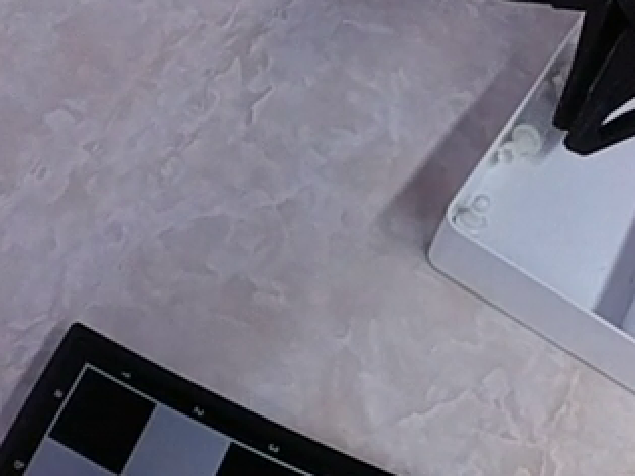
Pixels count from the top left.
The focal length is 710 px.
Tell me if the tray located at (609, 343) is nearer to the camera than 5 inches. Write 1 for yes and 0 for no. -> 0
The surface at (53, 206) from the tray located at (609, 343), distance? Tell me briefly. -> Somewhere around 10.1 inches.
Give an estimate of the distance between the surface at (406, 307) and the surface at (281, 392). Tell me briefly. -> roughly 2.7 inches
